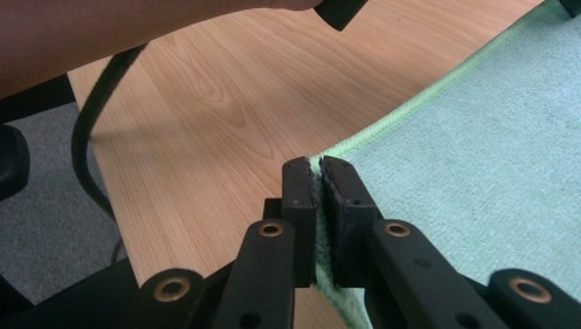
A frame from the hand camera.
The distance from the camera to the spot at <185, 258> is 6.2 inches.
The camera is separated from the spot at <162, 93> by 10.0 inches.
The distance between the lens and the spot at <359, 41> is 11.2 inches.
